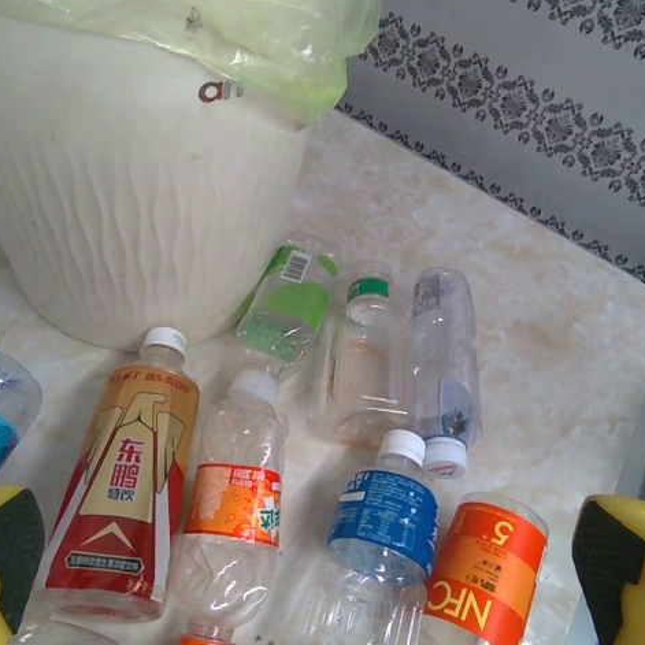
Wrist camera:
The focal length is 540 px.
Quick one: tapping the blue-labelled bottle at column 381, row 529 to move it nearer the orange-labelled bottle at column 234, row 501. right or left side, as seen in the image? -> right
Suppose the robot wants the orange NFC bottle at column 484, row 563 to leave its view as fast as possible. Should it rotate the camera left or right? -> left
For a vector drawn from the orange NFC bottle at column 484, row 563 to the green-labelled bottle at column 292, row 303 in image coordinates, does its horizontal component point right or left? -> left
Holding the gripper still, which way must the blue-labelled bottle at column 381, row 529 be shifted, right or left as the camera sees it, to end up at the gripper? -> left
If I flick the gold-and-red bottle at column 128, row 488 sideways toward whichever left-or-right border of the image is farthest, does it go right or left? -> right
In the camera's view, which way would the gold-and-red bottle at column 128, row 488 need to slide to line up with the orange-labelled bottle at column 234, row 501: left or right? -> right
